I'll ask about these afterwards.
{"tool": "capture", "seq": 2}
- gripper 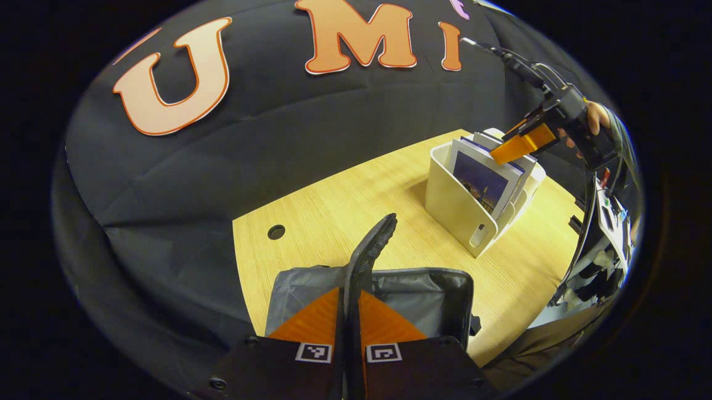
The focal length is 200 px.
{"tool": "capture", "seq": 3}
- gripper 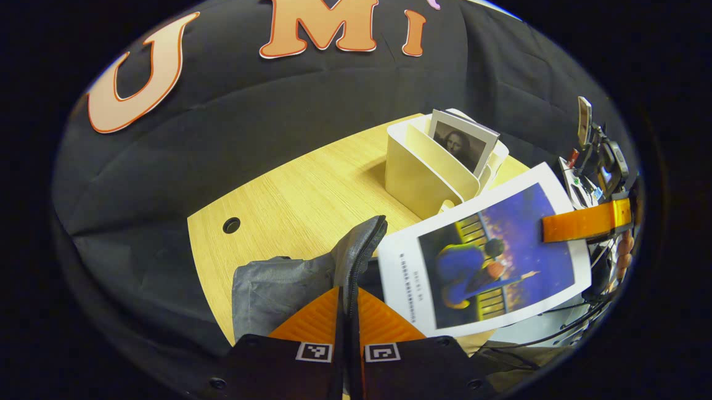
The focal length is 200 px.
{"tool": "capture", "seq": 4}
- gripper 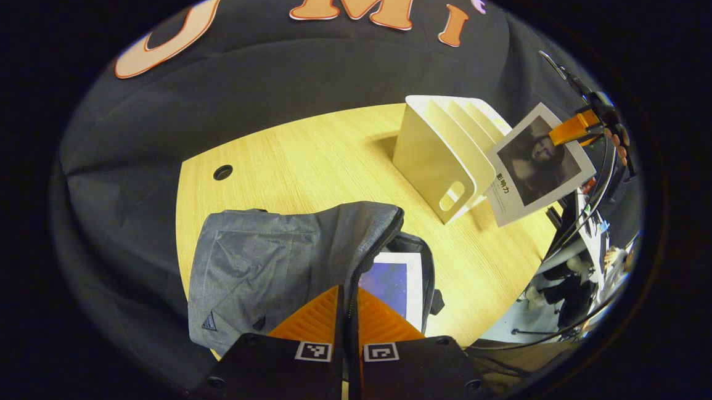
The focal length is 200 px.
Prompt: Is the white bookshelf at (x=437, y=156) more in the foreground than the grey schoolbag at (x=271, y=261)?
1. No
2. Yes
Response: 1

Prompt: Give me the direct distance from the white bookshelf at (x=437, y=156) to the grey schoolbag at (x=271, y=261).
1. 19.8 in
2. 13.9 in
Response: 2

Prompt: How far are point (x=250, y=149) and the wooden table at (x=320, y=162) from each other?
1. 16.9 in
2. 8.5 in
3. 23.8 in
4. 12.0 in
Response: 2

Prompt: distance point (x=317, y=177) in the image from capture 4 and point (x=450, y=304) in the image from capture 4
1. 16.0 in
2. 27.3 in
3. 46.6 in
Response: 1

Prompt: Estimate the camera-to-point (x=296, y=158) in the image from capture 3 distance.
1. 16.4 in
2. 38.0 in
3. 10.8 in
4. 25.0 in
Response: 4

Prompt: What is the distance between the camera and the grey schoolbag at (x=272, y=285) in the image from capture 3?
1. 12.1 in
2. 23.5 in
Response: 1

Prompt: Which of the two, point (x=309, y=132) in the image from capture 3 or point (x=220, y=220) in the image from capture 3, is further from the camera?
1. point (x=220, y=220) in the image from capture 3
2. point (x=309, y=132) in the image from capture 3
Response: 2

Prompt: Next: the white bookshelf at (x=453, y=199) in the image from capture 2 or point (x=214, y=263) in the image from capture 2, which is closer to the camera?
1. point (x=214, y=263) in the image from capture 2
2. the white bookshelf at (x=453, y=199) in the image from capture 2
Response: 2

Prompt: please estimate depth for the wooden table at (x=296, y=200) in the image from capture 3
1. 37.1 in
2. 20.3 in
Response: 2

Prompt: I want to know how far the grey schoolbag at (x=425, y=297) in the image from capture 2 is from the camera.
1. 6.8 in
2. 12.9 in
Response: 2

